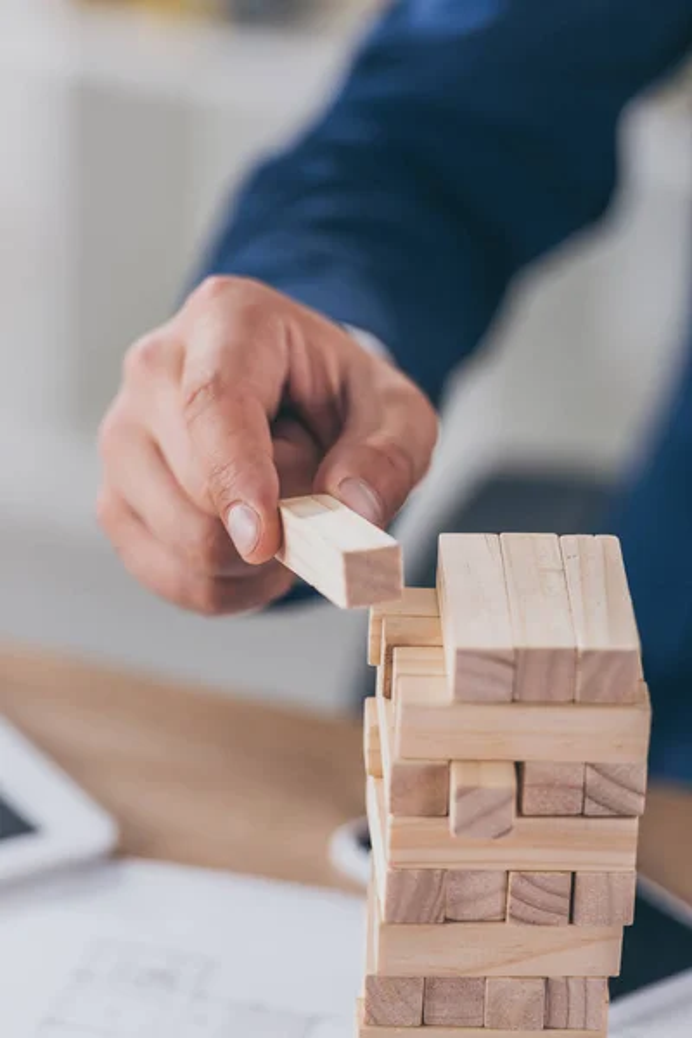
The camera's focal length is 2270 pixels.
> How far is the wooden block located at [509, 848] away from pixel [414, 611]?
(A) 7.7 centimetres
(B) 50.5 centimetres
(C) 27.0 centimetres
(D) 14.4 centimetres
(A) 7.7 centimetres
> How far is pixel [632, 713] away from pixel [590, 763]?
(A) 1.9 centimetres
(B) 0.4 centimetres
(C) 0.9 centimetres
(A) 1.9 centimetres
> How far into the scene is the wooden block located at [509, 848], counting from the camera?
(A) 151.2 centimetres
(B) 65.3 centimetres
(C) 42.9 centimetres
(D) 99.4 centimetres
(B) 65.3 centimetres
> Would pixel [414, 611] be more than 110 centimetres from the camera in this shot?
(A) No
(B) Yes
(A) No
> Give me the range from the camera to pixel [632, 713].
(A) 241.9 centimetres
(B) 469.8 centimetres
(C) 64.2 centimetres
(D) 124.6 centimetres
(C) 64.2 centimetres
